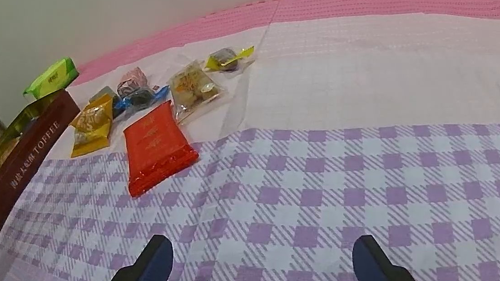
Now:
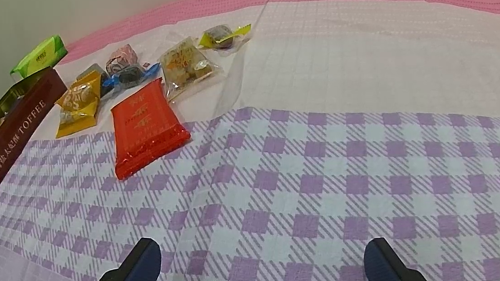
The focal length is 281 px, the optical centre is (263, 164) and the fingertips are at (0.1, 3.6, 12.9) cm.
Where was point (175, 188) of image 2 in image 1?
[184, 204]
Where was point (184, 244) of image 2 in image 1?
[194, 256]
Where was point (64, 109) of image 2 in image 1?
[78, 130]
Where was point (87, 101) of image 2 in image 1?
[100, 122]
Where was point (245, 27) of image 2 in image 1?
[249, 49]
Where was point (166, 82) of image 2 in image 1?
[175, 104]
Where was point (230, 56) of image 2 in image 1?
[235, 78]
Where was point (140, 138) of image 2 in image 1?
[151, 158]
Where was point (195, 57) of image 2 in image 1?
[201, 80]
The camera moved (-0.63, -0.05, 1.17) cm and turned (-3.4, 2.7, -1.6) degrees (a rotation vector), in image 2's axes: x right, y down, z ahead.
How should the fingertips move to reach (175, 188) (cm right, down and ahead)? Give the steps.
Same point in image 1: (184, 204)
Lens distortion: small
Without the rotation = (184, 204) rotated by (3.4, -2.7, 1.6) degrees = (169, 185)
Shift in x = 169 − 175 = -6 px, too small to triangulate
Depth ≈ 17.2 cm
Right of the camera ≈ -5.6 cm
Down from the camera ≈ 1.5 cm
From the fingertips = (right, down, depth) − fingertips = (-5.6, 1.5, 17.2) − (0.1, 3.6, 12.9) = (-5.7, -2.1, 4.3) cm
Between the fingers? no
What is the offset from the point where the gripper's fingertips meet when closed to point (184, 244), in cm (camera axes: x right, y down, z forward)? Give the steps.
Same point in image 1: (194, 256)
Lens distortion: small
Without the rotation = (194, 256) rotated by (3.4, -2.7, 1.6) degrees = (179, 237)
Shift in y = 237 − 244 = -7 px, too small to triangulate
Depth ≈ 14.3 cm
Right of the camera ≈ -4.2 cm
Down from the camera ≈ 4.3 cm
From the fingertips = (right, down, depth) − fingertips = (-4.2, 4.3, 14.3) − (0.1, 3.6, 12.9) = (-4.3, 0.7, 1.4) cm
Between the fingers? maybe
